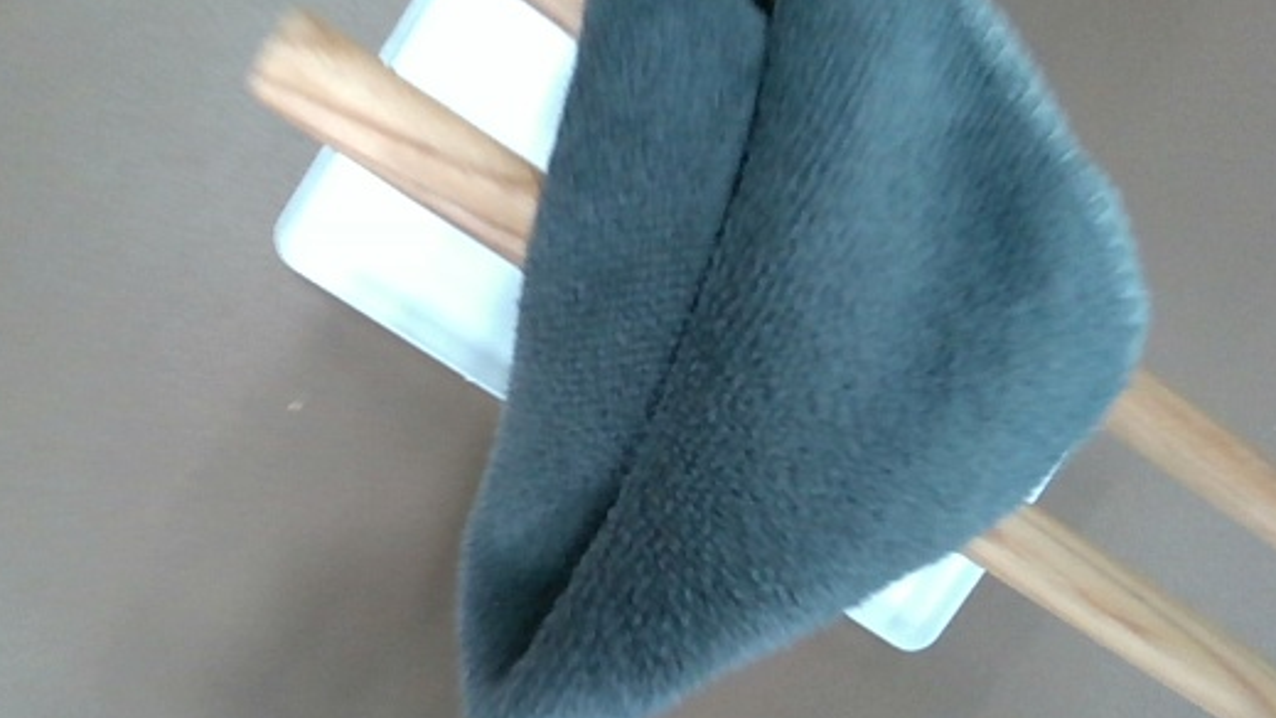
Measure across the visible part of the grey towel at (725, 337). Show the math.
Real size ≈ 7.7 cm
Edge pixels: (522, 295), (1102, 417)
Size in pixels = sqrt((1102 - 522)^2 + (417 - 295)^2) = 593 px
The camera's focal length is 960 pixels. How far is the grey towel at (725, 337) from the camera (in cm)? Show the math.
Depth = focal length * real size / size in pixels = 960 * 7.7 / 593 = 12.5 cm
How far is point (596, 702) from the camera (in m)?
0.128
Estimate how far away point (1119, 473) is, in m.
0.318
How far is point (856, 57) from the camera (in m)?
0.121
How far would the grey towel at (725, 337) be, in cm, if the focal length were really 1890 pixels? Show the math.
Depth = focal length * real size / size in pixels = 1890 * 7.7 / 593 = 24.5 cm
